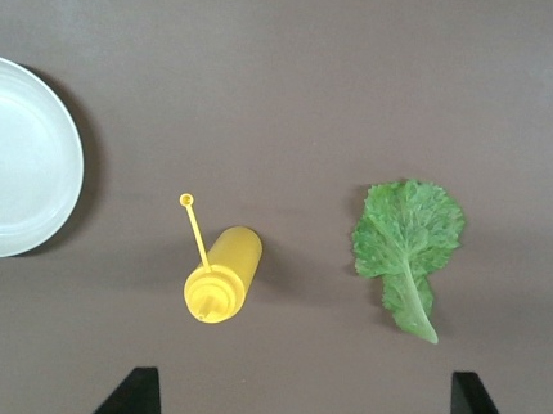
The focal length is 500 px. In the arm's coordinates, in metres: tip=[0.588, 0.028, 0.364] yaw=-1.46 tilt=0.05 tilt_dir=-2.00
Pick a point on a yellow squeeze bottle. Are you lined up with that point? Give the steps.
Yellow squeeze bottle: pixel (217, 286)
Spot straight below the gripper: (313, 208)
Gap right in the image ≈ -0.072 m
Gap up in the image ≈ -0.034 m
Image right, in the arm's axes = (cos(yaw), sin(yaw)) = (cos(-1.46), sin(-1.46)) = (0.111, -0.994)
Image up, in the arm's axes = (-sin(yaw), cos(yaw)) = (0.994, 0.111)
Move = gap right × image right + gap up × image up = -0.072 × (0.111, -0.994) + (-0.034) × (0.994, 0.111) = (-0.042, 0.068) m
New position = tip + move = (0.588, 0.028) + (-0.042, 0.068) = (0.546, 0.096) m
Distance to move = √((-0.042)² + 0.068²) = 0.080 m
Lined up (within 0.02 m)? 0.080 ≥ 0.02, so no
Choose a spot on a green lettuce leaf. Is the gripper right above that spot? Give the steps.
Green lettuce leaf: pixel (409, 228)
Spot straight below the gripper: (313, 208)
Gap right in the image ≈ 0.099 m
Gap up in the image ≈ -0.019 m
Image right, in the arm's axes = (cos(yaw), sin(yaw)) = (cos(-1.46), sin(-1.46)) = (0.111, -0.994)
Image up, in the arm's axes = (-sin(yaw), cos(yaw)) = (0.994, 0.111)
Move = gap right × image right + gap up × image up = 0.099 × (0.111, -0.994) + (-0.019) × (0.994, 0.111) = (-0.008, -0.101) m
New position = tip + move = (0.588, 0.028) + (-0.008, -0.101) = (0.580, -0.073) m
Distance to move = √((-0.008)² + (-0.101)²) = 0.101 m
Lined up (within 0.02 m)? 0.101 ≥ 0.02, so no
